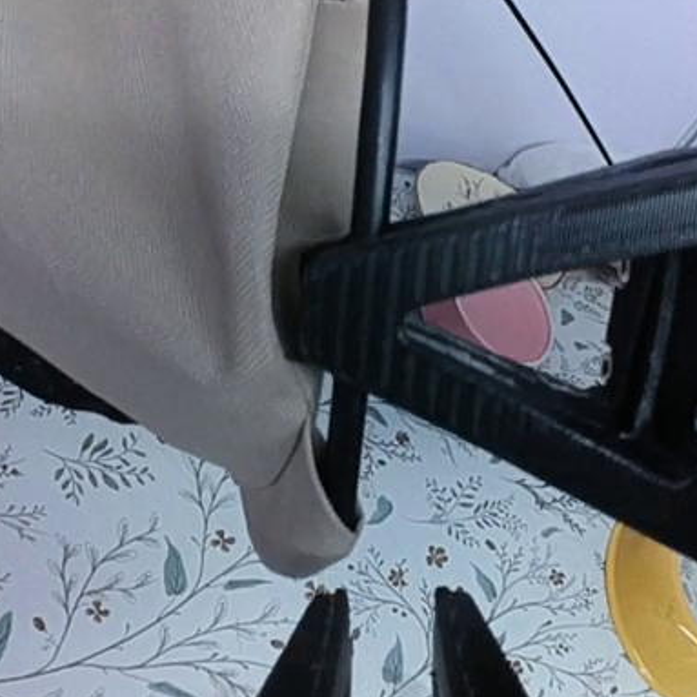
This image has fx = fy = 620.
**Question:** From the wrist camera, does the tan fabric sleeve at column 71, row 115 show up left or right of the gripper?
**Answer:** Left.

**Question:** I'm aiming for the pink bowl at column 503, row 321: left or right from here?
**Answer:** Right.

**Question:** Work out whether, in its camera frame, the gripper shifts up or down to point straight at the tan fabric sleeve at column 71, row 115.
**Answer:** Up.

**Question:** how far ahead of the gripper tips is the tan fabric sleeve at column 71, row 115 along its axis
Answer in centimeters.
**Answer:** 3.3 cm.

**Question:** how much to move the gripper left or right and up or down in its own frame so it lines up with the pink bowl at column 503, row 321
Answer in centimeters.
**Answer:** Right: 9.3 cm; down: 15.1 cm.

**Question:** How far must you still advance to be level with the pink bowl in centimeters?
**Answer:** 40.3 cm.

